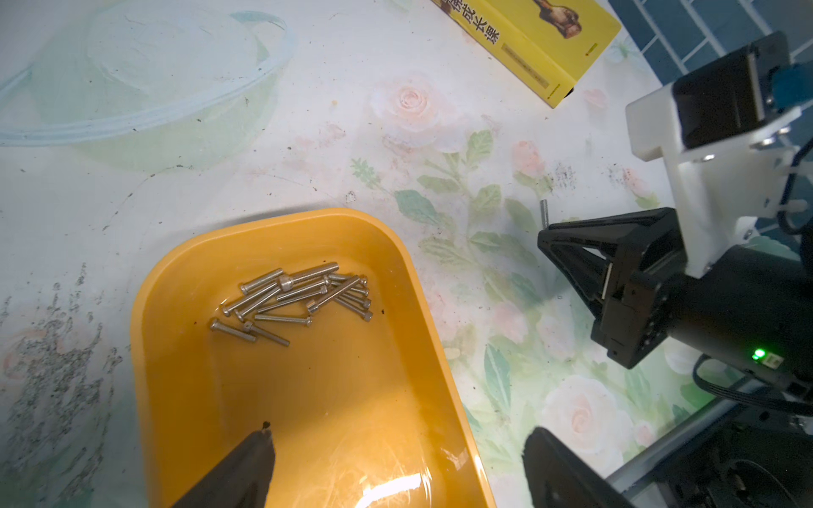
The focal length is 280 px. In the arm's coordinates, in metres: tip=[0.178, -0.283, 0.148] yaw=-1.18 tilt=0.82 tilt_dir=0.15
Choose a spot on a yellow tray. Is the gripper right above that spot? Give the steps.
Yellow tray: at (354, 394)
Spot straight below the gripper: (352, 398)
Offset right in the picture: about 0.001 m
Offset up in the picture: about 0.003 m
Picture right, in the arm's axes = (cos(yaw), sin(yaw)) = (cos(-1.18), sin(-1.18)) = (0.381, -0.925)
Picture up, in the arm's axes = (-sin(yaw), cos(yaw)) = (0.925, 0.381)
Move = offset right * picture right + offset up * picture up = 0.001 * (0.381, -0.925) + 0.003 * (0.925, 0.381) = (0.003, 0.000) m
Target = tip + move = (0.178, -0.283) + (0.003, 0.000) = (0.181, -0.283) m
Distance to move = sqrt(0.003^2 + 0.000^2) = 0.003 m
Lined up (within 0.02 m)? 0.003 < 0.02, so yes
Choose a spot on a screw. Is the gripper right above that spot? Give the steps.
Screw: at (216, 325)
Spot straight below the gripper: (352, 398)
Offset right in the picture: about -0.104 m
Offset up in the picture: about 0.049 m
Picture right, in the arm's axes = (cos(yaw), sin(yaw)) = (cos(-1.18), sin(-1.18)) = (0.381, -0.925)
Picture up, in the arm's axes = (-sin(yaw), cos(yaw)) = (0.925, 0.381)
Move = offset right * picture right + offset up * picture up = -0.104 * (0.381, -0.925) + 0.049 * (0.925, 0.381) = (0.006, 0.115) m
Target = tip + move = (0.178, -0.283) + (0.006, 0.115) = (0.184, -0.168) m
Distance to move = sqrt(0.006^2 + 0.115^2) = 0.115 m
Lined up (within 0.02 m)? 0.115 >= 0.02, so no
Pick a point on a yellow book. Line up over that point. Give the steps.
Yellow book: at (546, 39)
Spot straight below the gripper: (352, 398)
Offset right in the picture: about 0.212 m
Offset up in the picture: about 0.378 m
Picture right, in the arm's axes = (cos(yaw), sin(yaw)) = (cos(-1.18), sin(-1.18)) = (0.381, -0.925)
Picture up, in the arm's axes = (-sin(yaw), cos(yaw)) = (0.925, 0.381)
Move = offset right * picture right + offset up * picture up = 0.212 * (0.381, -0.925) + 0.378 * (0.925, 0.381) = (0.430, -0.052) m
Target = tip + move = (0.178, -0.283) + (0.430, -0.052) = (0.608, -0.335) m
Distance to move = sqrt(0.430^2 + (-0.052)^2) = 0.433 m
Lined up to begin with (within 0.02 m)? 0.433 >= 0.02, so no
